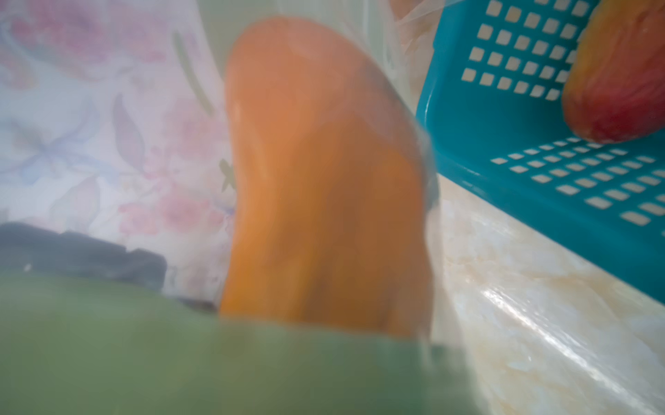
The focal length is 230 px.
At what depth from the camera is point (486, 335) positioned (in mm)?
222

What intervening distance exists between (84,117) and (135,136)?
0.088m

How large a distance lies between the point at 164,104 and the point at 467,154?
63.3 cm

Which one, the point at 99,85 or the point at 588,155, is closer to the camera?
the point at 588,155

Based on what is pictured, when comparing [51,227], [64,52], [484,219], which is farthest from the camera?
[51,227]

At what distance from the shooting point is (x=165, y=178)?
1.945 ft

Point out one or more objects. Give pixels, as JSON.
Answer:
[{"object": "green strip", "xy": [215, 359]}, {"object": "mango", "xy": [323, 179]}]

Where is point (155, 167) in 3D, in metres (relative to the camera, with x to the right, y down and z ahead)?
(-0.419, -0.071, 0.575)

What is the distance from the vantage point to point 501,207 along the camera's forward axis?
0.354 feet

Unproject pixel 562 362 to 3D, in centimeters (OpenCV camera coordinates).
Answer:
(17.6, 11.3, 17.2)

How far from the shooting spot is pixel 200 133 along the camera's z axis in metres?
0.587

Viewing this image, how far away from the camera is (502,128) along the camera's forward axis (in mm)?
146

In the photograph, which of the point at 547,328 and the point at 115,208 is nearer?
the point at 547,328

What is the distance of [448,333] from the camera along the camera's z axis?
0.836ft

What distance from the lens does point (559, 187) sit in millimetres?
98

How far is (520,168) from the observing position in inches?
4.47

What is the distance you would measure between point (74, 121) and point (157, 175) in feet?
0.564

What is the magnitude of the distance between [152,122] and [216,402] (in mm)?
632
